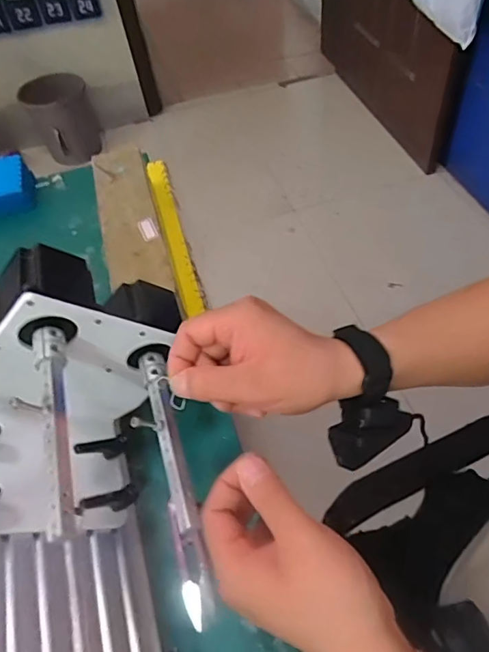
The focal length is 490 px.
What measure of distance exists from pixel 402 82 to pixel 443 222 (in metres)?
0.442

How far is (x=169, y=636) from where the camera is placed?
39.2cm

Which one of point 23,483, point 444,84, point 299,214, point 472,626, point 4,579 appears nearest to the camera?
point 472,626

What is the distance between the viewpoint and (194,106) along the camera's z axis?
1.842m

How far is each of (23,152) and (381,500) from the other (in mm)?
1887

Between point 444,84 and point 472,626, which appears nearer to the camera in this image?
point 472,626

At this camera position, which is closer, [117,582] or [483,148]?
[117,582]

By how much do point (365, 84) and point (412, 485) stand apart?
4.876ft

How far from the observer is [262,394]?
0.329 meters

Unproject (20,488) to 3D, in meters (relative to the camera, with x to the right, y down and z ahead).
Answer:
(-0.152, 0.110, 0.363)

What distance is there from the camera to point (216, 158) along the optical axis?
63.82 inches

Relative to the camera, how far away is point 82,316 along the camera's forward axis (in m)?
0.350

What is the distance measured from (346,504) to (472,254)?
1120 mm

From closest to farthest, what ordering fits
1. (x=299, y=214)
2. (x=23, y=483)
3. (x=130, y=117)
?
(x=23, y=483) < (x=299, y=214) < (x=130, y=117)

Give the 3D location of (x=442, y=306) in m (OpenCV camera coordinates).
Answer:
(0.164, -0.017, 0.389)

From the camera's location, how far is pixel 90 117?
70.92 inches

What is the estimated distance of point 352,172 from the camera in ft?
5.229

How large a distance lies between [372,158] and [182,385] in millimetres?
1470

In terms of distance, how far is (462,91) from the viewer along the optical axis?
1.287 m

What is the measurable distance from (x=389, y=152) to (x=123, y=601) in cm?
156.9

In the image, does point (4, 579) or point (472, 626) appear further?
point (4, 579)

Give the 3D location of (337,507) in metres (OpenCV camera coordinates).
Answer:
(0.105, 0.199, 0.547)

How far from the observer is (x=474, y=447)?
1.882 feet
